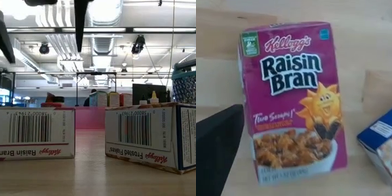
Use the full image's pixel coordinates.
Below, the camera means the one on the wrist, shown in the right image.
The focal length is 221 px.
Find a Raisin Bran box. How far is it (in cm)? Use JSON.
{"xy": [291, 101], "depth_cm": 16.9}
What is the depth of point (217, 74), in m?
0.197
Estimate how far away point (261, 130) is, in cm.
16.6
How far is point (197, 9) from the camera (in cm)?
19.0
